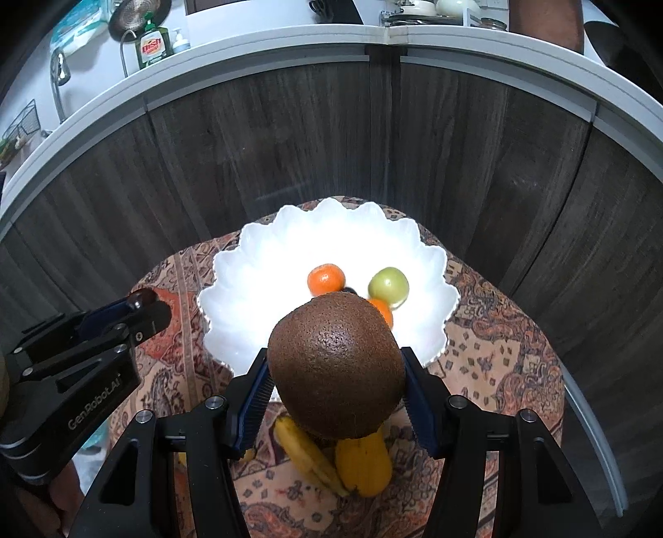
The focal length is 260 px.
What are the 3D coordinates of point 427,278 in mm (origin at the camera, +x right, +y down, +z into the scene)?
(109, -8, 290)

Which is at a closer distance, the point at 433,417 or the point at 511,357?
the point at 433,417

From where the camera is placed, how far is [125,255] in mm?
396

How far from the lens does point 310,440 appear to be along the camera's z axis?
0.682ft

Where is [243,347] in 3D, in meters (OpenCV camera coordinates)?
(-0.100, 0.069, 0.262)

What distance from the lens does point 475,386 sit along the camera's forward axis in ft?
0.773

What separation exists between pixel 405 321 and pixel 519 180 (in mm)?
249

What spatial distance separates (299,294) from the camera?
332 mm

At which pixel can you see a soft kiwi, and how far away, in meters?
(337, 371), 0.085 meters

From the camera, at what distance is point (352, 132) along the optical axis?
448 millimetres

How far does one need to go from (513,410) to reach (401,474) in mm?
145

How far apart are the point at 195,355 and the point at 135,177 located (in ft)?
1.064

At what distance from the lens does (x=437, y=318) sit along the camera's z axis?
0.822ft

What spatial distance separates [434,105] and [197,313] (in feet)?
1.629

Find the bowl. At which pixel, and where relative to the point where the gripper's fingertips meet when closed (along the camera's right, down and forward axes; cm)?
[232,269], offset (-13.2, -5.6, 18.0)

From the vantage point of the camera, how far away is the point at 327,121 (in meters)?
0.411

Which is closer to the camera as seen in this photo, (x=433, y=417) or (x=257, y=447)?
(x=433, y=417)

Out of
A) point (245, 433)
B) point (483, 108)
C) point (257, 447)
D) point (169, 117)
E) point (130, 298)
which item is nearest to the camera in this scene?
point (245, 433)

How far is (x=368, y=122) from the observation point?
444 millimetres
